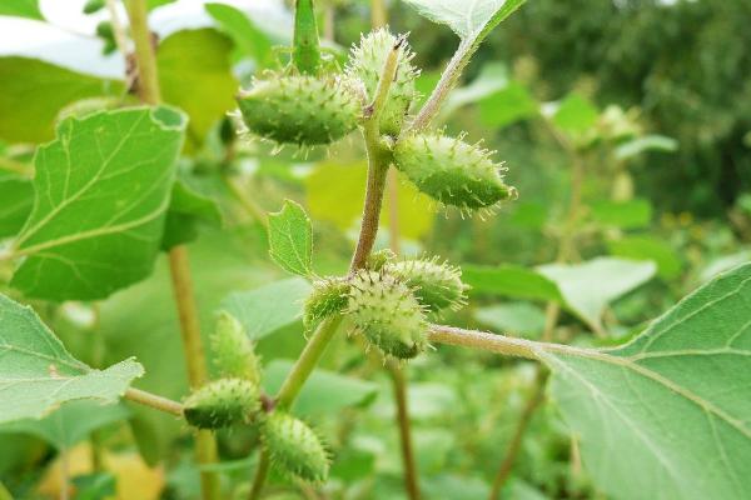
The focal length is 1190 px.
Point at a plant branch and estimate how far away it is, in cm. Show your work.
Pixel: (358, 256)
Edge pixels: (257, 496), (399, 39)
Apparent size = √((399 − 257)² + (496 − 39)²) = 479 px
Actual size ≈ 8.0 cm
Depth = focal length × actual size ÷ apparent size = 1190 × 8.0 ÷ 479 = 19.9 cm
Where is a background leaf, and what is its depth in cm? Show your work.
Pixel: (99, 203)
Edge pixels: (46, 298), (157, 108)
Apparent size = √((157 − 46)² + (298 − 108)²) = 220 px
Actual size ≈ 4.6 cm
Depth = focal length × actual size ÷ apparent size = 1190 × 4.6 ÷ 220 = 24.9 cm
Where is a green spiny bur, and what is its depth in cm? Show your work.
Pixel: (452, 170)
Edge pixels: (394, 146), (510, 196)
Apparent size = √((510 − 394)² + (196 − 146)²) = 126 px
Actual size ≈ 2.1 cm
Depth = focal length × actual size ÷ apparent size = 1190 × 2.1 ÷ 126 = 19.8 cm
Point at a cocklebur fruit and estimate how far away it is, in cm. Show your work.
Pixel: (301, 109)
Edge pixels: (239, 108), (361, 109)
Apparent size = √((361 − 239)² + (109 − 108)²) = 122 px
Actual size ≈ 1.9 cm
Depth = focal length × actual size ÷ apparent size = 1190 × 1.9 ÷ 122 = 18.5 cm
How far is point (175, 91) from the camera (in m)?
0.344
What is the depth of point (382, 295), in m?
0.196
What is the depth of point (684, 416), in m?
0.190
